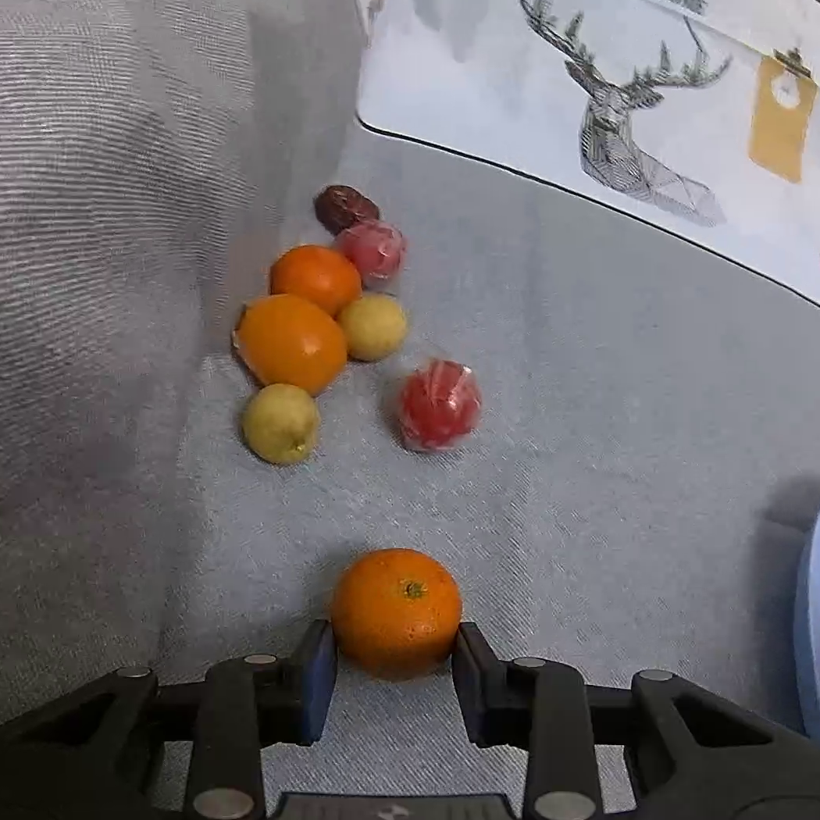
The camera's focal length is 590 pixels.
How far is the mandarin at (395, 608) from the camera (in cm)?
15.1
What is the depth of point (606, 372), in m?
0.249
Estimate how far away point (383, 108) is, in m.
0.304
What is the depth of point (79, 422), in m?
0.097
